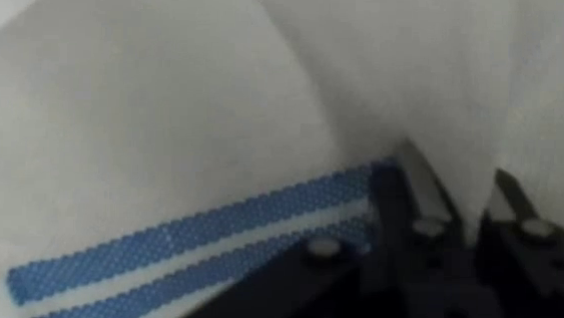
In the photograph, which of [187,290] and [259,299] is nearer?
[259,299]

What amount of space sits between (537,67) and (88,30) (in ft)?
0.325

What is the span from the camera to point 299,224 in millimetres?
168

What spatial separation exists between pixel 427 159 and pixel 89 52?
3.03 inches

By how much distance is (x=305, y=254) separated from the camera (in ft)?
0.398

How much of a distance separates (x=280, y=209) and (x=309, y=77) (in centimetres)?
3.1

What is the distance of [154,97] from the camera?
0.163 m

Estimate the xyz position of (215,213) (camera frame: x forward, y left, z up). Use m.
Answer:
(0.170, 0.015, -0.012)

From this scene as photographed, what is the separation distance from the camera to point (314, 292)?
11.1 centimetres

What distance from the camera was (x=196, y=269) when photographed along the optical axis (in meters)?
0.171

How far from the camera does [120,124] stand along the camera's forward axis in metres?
0.165

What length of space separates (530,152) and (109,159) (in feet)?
0.317

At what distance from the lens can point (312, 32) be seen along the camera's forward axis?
158 millimetres

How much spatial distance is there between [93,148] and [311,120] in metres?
0.049

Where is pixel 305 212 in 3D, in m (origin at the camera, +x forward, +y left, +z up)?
(0.168, -0.005, -0.012)

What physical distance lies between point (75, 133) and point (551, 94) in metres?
0.108

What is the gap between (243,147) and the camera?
16.6 centimetres

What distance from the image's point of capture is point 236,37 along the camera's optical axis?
15.9 centimetres

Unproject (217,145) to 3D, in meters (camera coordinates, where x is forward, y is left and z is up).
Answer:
(0.166, 0.014, 0.003)

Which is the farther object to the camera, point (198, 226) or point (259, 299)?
point (198, 226)

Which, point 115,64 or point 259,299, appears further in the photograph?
point 115,64
